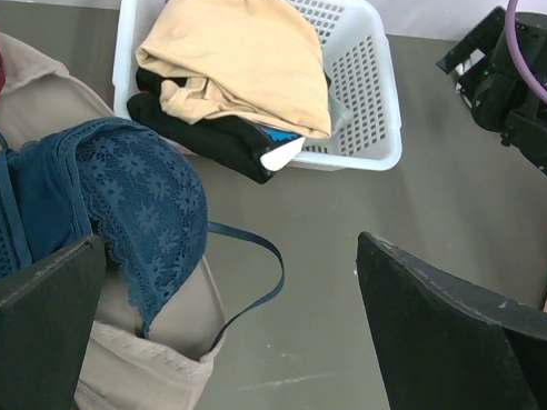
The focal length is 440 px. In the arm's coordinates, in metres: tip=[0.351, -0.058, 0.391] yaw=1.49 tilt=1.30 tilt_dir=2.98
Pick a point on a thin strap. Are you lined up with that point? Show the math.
Thin strap: pixel (221, 229)
Spot straight below the gripper: (167, 310)
Error right in the picture ≈ 0.042 m
Error up in the picture ≈ 0.067 m
Picture right, in the arm's axes = (cos(yaw), sin(yaw)) = (cos(1.49), sin(1.49)) = (0.081, 0.997)
Picture up, in the arm's axes = (-sin(yaw), cos(yaw)) = (-0.997, 0.081)
Move = error right · picture right + error up · picture up = 0.042 · (0.081, 0.997) + 0.067 · (-0.997, 0.081) = (-0.063, 0.047) m
Target = tip + move = (0.351, -0.058) + (-0.063, 0.047) = (0.288, -0.011) m
Distance to move = √((-0.063)² + 0.047²) = 0.079 m
Lined up (within 0.02 m)? 0.079 ≥ 0.02, so no
